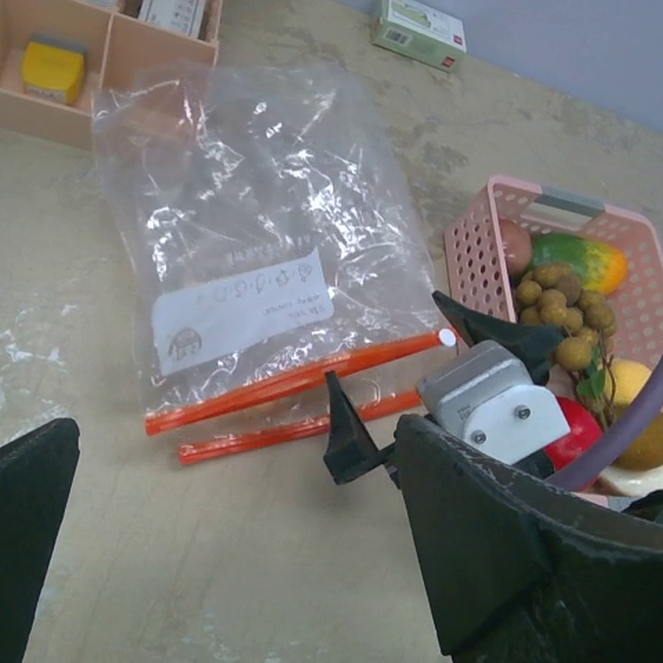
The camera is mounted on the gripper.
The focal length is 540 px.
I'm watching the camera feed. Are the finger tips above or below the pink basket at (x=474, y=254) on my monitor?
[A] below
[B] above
A
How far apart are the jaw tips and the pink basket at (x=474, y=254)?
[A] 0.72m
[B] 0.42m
B
